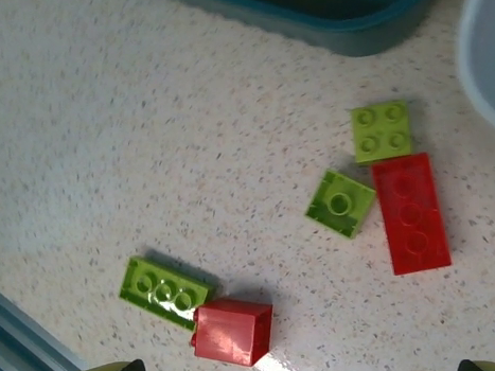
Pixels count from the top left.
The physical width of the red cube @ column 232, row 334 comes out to 4.6 cm.
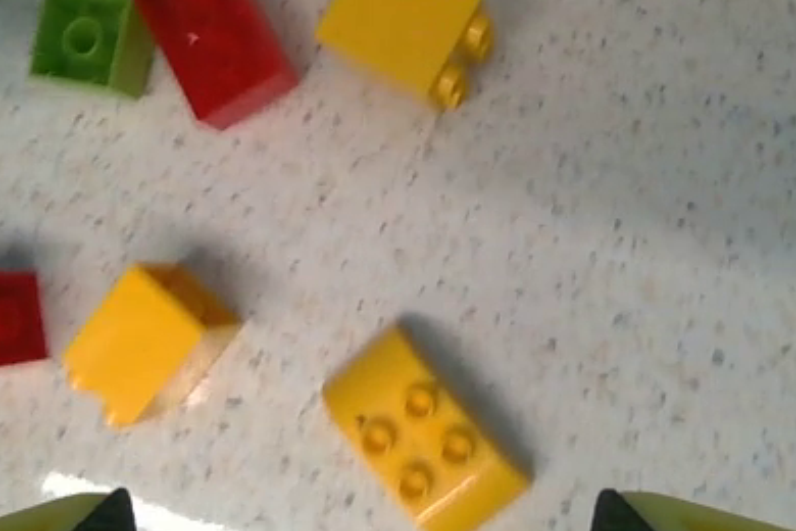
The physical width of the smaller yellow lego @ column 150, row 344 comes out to 4.6 cm.
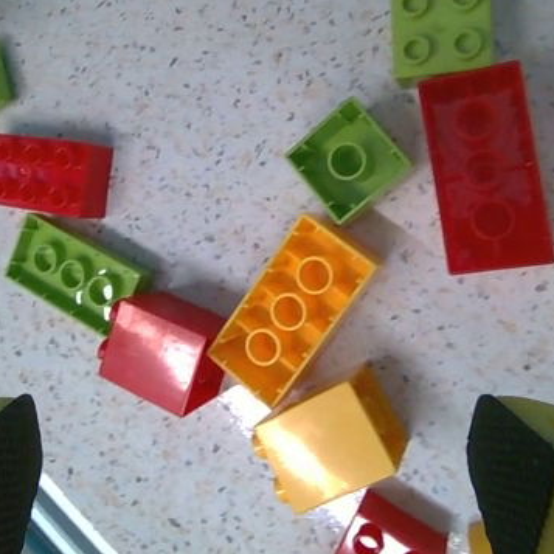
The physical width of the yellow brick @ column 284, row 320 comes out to 3.1 cm.
